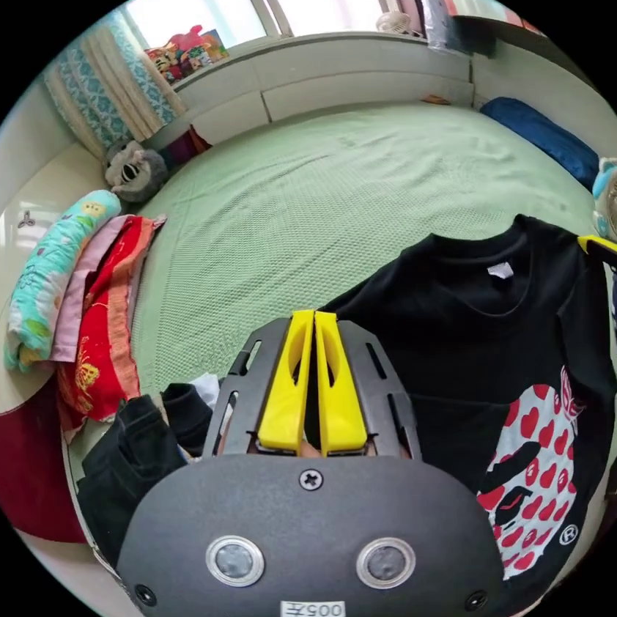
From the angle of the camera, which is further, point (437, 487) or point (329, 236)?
point (329, 236)

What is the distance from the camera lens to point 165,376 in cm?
31.1

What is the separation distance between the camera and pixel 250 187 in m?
0.506

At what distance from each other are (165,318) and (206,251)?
0.169 meters

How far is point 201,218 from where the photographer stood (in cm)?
50.7

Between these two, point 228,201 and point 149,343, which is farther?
point 228,201

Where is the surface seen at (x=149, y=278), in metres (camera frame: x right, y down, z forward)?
(-0.429, -0.088, 0.465)

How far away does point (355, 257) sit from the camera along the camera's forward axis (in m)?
0.306

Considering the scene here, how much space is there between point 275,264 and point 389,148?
0.509m

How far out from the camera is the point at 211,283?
1.221 ft

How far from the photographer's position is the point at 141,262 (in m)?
0.483

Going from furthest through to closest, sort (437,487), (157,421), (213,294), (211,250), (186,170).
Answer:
1. (186,170)
2. (211,250)
3. (213,294)
4. (157,421)
5. (437,487)

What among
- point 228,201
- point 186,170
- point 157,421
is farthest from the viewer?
point 186,170

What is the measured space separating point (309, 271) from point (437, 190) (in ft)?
1.090

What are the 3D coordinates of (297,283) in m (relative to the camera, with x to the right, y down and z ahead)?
(-0.017, -0.037, 0.310)

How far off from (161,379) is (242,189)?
20.07 inches

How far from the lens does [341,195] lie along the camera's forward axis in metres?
0.392

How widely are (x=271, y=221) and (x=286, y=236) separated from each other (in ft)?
0.222

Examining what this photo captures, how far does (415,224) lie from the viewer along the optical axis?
12.18 inches

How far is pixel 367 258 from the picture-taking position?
11.84 inches

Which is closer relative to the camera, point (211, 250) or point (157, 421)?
point (157, 421)

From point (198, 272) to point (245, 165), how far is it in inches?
18.55

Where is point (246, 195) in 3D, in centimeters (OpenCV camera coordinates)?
(-16.4, -30.0, 49.1)
